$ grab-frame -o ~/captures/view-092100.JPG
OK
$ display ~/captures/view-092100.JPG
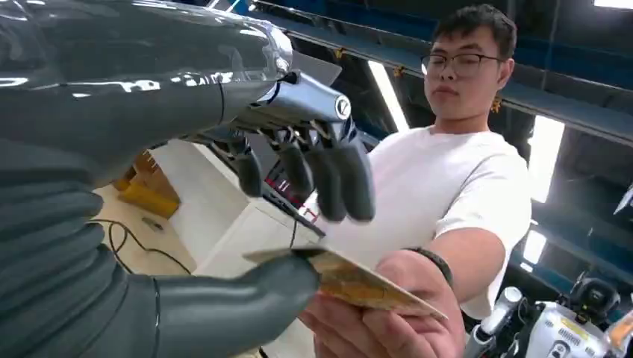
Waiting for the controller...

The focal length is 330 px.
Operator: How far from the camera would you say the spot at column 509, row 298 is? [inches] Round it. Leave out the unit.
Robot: 65
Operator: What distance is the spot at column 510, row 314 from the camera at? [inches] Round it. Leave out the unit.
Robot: 65
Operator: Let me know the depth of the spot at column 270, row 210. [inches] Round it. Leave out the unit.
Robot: 23
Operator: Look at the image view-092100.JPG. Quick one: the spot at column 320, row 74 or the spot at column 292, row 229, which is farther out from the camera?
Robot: spot at column 292, row 229
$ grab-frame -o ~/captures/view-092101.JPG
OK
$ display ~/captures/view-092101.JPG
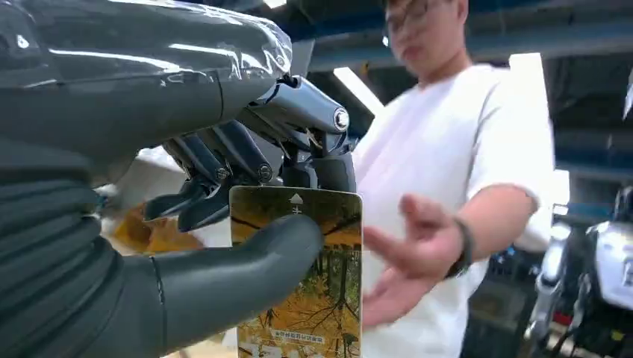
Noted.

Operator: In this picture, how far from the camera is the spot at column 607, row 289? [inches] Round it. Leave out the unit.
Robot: 53
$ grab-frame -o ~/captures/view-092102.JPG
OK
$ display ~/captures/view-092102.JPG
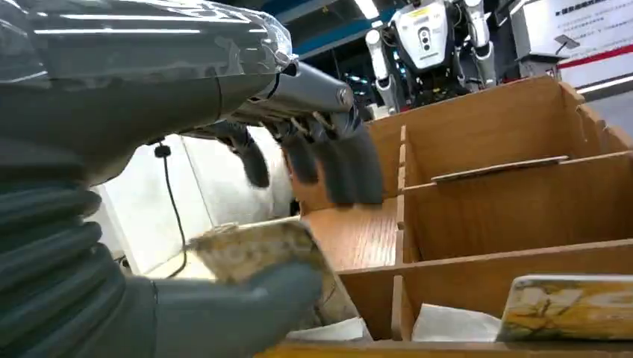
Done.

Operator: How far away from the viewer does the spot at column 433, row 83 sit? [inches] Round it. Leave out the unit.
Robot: 70
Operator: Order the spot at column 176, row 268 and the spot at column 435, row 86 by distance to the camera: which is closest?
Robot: spot at column 176, row 268
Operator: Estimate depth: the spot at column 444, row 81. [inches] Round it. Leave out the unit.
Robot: 69
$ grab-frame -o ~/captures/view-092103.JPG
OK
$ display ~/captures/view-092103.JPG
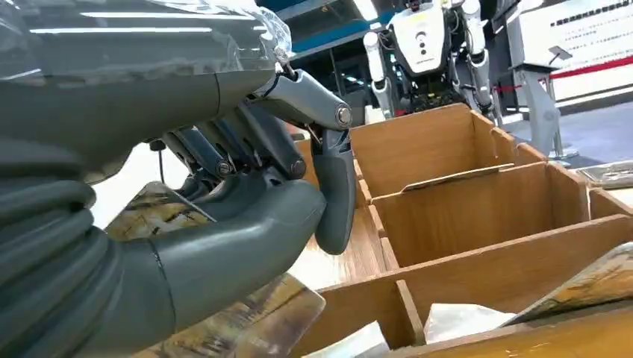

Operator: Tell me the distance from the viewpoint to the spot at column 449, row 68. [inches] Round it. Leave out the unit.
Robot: 67
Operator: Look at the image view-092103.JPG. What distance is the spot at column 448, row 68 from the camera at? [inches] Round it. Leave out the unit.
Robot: 67
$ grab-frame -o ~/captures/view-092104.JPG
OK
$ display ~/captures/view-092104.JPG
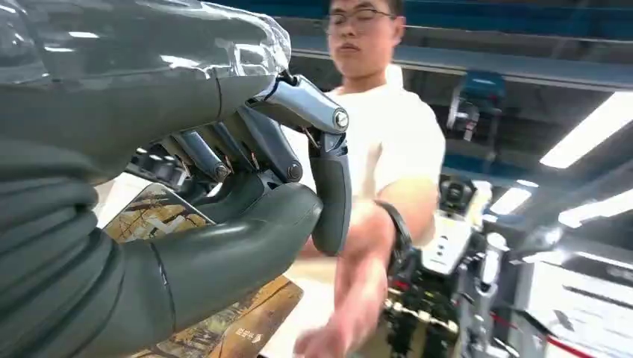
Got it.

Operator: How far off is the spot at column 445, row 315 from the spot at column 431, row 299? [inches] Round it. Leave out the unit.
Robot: 4
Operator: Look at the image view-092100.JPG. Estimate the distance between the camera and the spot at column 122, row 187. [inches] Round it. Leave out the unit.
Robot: 33
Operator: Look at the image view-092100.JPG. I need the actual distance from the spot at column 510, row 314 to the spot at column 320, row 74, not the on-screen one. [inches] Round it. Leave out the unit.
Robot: 68
